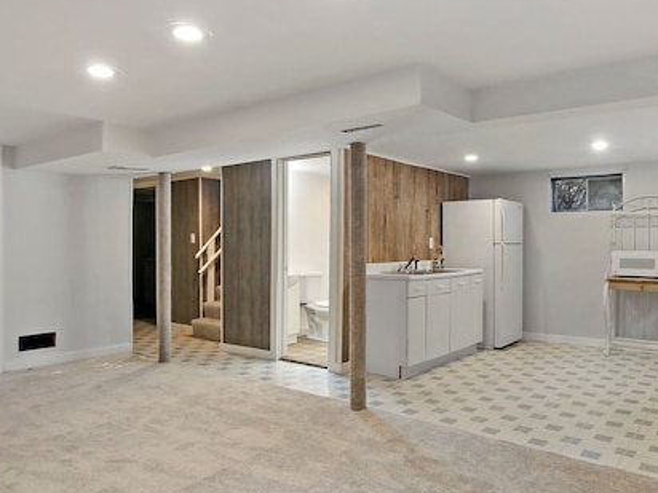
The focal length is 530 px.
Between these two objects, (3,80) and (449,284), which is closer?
(3,80)

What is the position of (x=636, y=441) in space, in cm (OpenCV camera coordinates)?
(197, 124, 328)

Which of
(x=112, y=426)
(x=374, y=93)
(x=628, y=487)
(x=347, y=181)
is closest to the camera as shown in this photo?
(x=628, y=487)

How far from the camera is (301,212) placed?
740cm

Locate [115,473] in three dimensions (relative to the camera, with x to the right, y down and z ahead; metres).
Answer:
(-1.16, 1.24, 3.06)

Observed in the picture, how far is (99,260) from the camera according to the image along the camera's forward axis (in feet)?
21.2

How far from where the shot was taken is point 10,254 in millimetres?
5806

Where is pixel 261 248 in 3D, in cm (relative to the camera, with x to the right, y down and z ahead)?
(-73, 1, 594)

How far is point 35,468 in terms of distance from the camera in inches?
124

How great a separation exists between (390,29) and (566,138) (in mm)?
2847

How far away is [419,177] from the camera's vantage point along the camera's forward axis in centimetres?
636

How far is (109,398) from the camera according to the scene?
4.54 meters

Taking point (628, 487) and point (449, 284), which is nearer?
point (628, 487)

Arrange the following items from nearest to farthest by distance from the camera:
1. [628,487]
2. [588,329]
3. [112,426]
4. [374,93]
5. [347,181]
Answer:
[628,487] < [374,93] < [112,426] < [347,181] < [588,329]

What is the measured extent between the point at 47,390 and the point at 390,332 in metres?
3.05

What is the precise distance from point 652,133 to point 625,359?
8.22ft

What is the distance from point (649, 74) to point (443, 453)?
247cm

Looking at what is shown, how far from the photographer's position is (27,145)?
5.57 metres

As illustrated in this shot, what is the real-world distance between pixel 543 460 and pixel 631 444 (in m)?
0.69

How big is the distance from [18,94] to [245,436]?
2778 mm

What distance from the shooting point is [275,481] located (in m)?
2.88

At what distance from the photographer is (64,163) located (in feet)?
17.6

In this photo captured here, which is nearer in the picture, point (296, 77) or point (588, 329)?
point (296, 77)
